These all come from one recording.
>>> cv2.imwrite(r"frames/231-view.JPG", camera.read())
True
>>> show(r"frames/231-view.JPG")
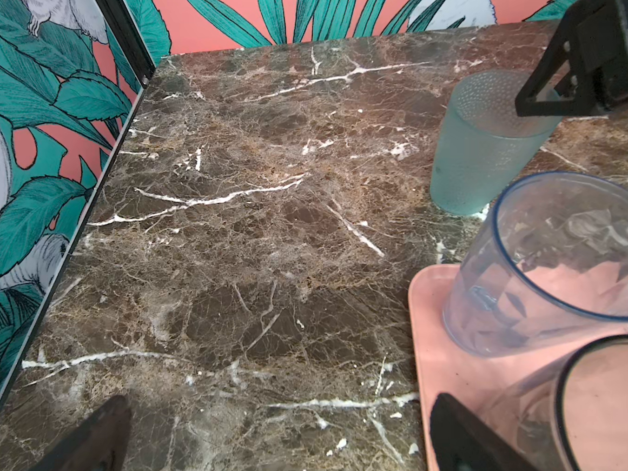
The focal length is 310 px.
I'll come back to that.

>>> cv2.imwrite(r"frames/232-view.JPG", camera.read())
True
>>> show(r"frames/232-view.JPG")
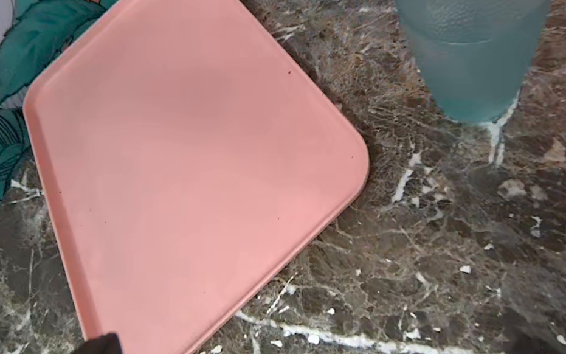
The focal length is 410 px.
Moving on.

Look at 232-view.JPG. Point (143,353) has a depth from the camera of 0.351 m.
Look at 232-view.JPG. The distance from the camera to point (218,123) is 0.390 m.
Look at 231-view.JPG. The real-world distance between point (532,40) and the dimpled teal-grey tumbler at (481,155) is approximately 0.346 m.
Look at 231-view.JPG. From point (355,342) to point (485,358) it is 0.106 m.
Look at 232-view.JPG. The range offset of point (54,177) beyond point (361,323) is 0.173 m.
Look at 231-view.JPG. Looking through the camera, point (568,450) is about 0.138 m away.
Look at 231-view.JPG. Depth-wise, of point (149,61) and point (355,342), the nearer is point (355,342).
